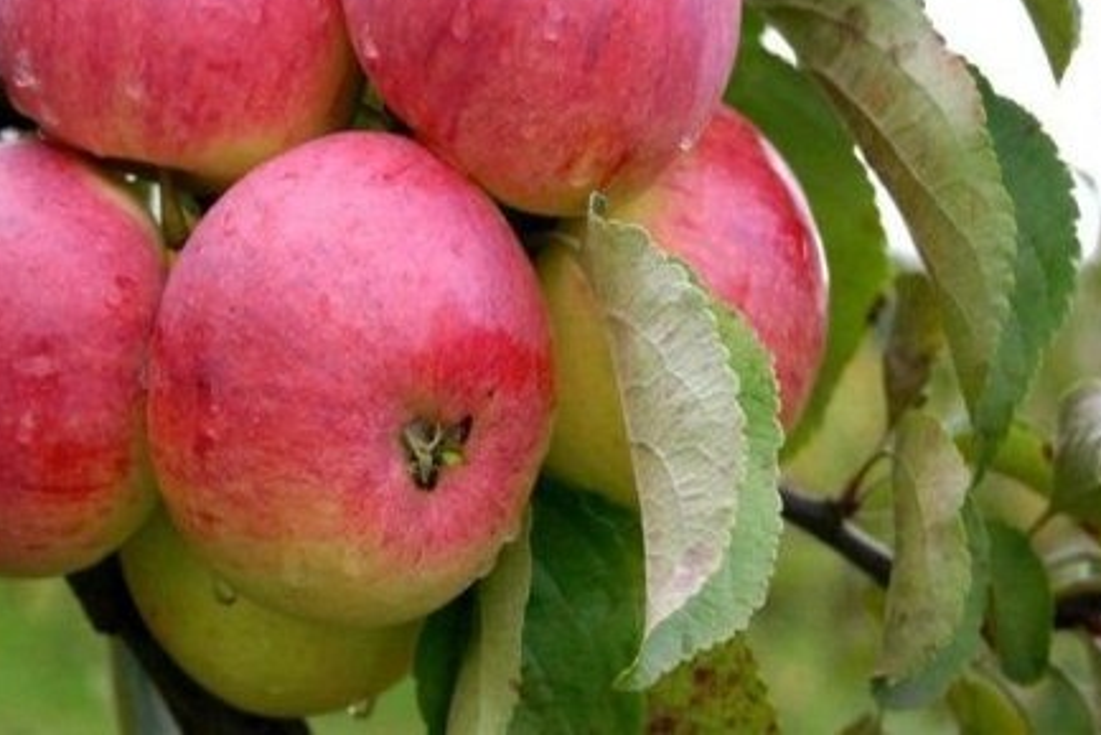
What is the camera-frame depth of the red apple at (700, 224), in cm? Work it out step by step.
Opposite edges: (728, 107), (629, 506)
True size across the view ≈ 6.9 cm
Size in the image = √((728 − 629)² + (506 − 107)²) = 411 px
Focal length ≈ 4740 px
Depth = focal length × true size / size in the image = 4740 × 6.9 / 411 = 79.6 cm
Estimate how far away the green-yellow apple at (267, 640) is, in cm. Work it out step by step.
Opposite edges: (119, 554), (404, 678)
True size across the view ≈ 5.4 cm
Size in the image = √((404 − 119)² + (678 − 554)²) = 311 px
Depth = focal length × true size / size in the image = 4740 × 5.4 / 311 = 82.3 cm
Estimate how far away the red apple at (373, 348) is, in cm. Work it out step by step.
Opposite edges: (348, 131), (348, 625)
True size across the view ≈ 7.9 cm
Size in the image = 625 − 131 = 494 px
Depth = focal length × true size / size in the image = 4740 × 7.9 / 494 = 75.8 cm
